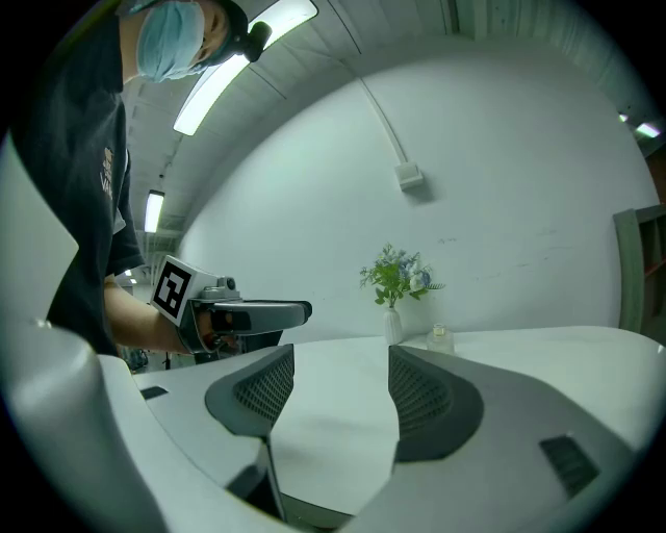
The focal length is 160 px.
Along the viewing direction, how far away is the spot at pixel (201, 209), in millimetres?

1694 mm

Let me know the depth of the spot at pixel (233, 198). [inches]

47.8 in

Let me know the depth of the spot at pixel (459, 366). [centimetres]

5.9 cm

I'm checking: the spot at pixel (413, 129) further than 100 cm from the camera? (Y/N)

N

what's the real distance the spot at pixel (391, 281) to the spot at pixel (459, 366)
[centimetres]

40.8 cm

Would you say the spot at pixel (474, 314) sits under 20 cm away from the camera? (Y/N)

N

